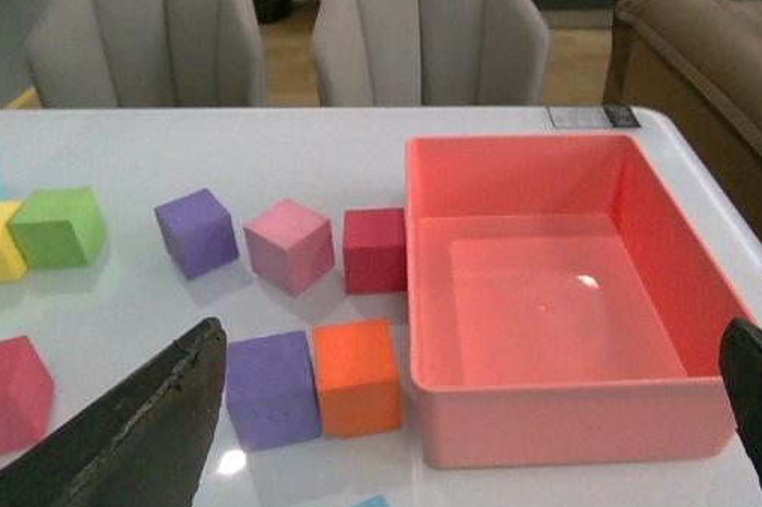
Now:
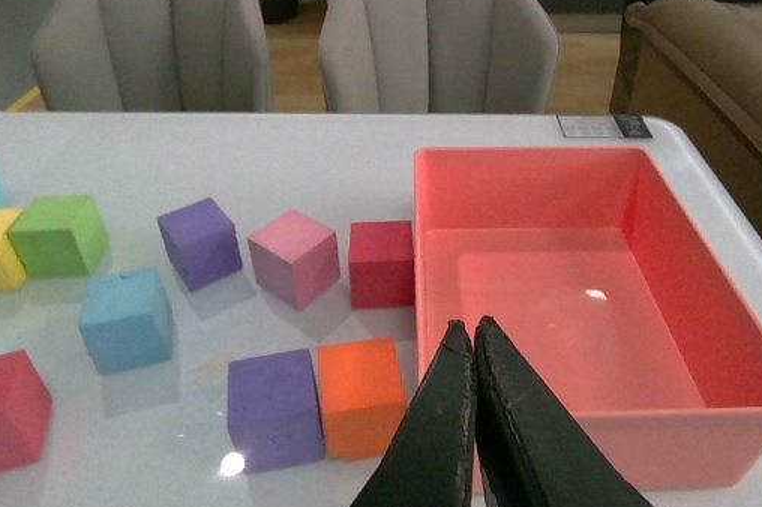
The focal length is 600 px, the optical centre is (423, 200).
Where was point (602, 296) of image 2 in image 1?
[591, 280]
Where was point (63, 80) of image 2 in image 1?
[59, 78]
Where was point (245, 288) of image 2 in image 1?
[241, 276]
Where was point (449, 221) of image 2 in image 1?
[440, 209]
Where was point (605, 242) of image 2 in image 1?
[593, 227]
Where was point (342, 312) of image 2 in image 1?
[337, 298]
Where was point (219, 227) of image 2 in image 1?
[216, 216]
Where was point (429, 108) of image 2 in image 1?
[422, 102]
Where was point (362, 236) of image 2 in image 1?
[355, 223]
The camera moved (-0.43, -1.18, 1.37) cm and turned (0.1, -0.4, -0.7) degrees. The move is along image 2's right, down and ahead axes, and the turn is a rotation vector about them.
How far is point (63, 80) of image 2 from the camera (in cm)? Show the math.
Match in image 1: (59, 78)
Lens distortion: small
With the camera's turn undone = (59, 78) rotated by (-0.1, 0.4, 0.7) degrees = (66, 75)
Shift in y = 75 − 80 = -5 px, too small to triangulate
Depth ≈ 113.0 cm
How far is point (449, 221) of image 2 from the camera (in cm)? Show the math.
Match in image 1: (440, 209)
Lens distortion: small
With the camera's turn undone = (440, 209) rotated by (-0.1, 0.4, 0.7) degrees = (444, 210)
Shift in y = 210 − 221 = -11 px
Pixels from centre = 210 − 200 = 10 px
Depth = (focal length × move down − pixels from centre × move ahead) / shift = (600 × (-1.18) − 10 × 1.37) / (-11) = (-708 − 13.7) / (-11) = -721.7 / (-11) = 65.6 cm
